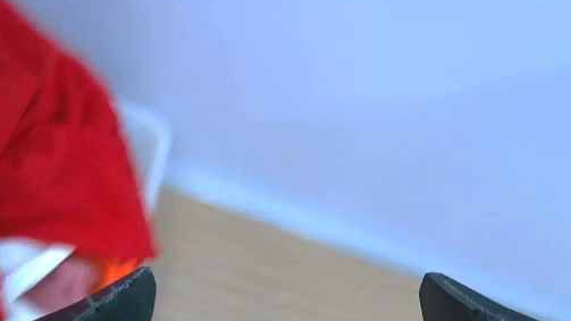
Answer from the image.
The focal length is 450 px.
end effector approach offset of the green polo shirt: Not visible
